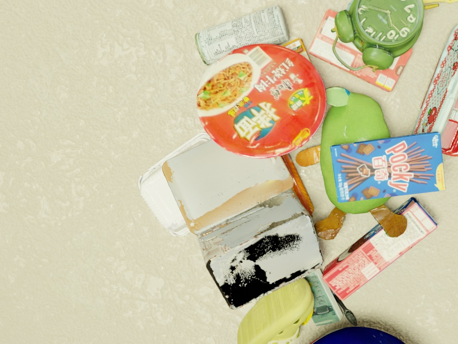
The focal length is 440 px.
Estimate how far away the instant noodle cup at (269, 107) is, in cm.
67.3
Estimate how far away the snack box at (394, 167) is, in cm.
63.9
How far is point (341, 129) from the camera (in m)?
0.661
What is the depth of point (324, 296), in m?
0.779
